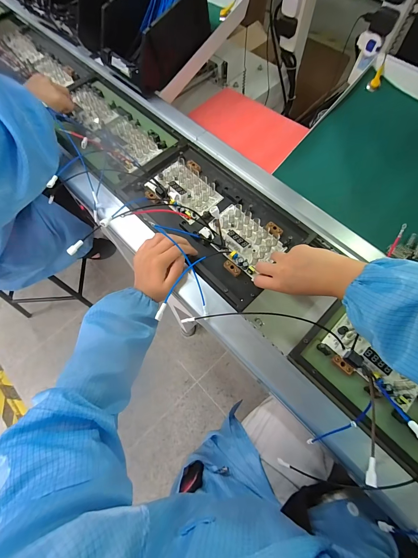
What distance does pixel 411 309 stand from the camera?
0.822 ft

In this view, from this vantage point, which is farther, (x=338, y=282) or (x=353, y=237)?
(x=353, y=237)

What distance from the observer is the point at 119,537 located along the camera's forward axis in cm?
20.0

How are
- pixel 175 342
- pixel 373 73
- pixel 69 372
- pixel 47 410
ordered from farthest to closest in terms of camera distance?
pixel 175 342, pixel 373 73, pixel 69 372, pixel 47 410

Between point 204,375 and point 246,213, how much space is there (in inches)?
32.23

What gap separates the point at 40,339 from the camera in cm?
119.8

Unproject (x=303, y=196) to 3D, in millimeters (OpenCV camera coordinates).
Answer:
(180, -157, 497)

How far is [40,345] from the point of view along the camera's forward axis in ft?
3.907

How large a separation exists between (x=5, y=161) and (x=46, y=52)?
514 mm

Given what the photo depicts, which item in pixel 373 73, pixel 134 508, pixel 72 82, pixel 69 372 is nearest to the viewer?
pixel 134 508

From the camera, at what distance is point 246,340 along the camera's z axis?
0.400m

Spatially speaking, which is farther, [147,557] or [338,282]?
[338,282]

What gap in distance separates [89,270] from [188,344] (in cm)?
62.4

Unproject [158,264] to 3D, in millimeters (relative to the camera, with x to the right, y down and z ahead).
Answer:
(-79, -22, 403)

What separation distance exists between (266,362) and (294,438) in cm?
20.0

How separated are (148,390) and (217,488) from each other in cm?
69.8

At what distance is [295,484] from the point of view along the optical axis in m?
0.457

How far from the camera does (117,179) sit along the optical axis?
52.3cm

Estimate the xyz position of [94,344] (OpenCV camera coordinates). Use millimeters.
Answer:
(-169, 95, 381)

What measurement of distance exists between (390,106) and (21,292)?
5.201ft

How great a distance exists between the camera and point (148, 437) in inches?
40.80

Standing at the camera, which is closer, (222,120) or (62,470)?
(62,470)

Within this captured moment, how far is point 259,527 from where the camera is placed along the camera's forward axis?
260 mm
